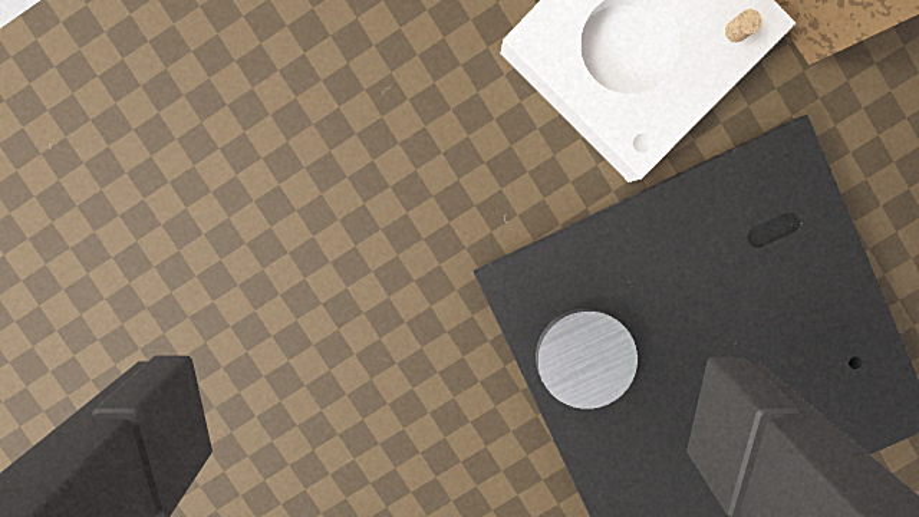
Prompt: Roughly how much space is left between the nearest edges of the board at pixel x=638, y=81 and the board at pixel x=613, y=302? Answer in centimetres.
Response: 0.6 cm.

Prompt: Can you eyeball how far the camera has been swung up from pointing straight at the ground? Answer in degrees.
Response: 4°.

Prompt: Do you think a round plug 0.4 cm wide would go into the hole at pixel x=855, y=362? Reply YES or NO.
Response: YES.

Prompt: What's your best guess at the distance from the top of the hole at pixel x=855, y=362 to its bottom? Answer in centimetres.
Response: 0.6 cm.

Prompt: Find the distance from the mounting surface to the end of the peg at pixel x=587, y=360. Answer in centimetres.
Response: 0.6 cm.

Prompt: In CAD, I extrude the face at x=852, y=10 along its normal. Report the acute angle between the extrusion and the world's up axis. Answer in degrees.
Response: 90°.

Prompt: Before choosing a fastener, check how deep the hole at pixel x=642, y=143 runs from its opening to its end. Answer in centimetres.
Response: 0.4 cm.

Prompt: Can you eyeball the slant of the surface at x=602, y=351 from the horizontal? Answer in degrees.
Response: 0°.

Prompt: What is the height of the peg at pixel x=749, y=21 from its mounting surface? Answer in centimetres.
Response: 0.9 cm.

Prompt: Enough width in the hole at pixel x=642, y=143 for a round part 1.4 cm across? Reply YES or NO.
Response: NO.

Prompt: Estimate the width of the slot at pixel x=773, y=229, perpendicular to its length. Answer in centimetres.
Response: 0.9 cm.

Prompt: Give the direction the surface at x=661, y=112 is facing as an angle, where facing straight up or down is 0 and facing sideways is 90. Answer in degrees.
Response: 0°.

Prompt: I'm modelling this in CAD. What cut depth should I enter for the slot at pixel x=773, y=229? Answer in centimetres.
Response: 0.4 cm.

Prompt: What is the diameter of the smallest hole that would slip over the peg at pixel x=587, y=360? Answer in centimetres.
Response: 4.2 cm.

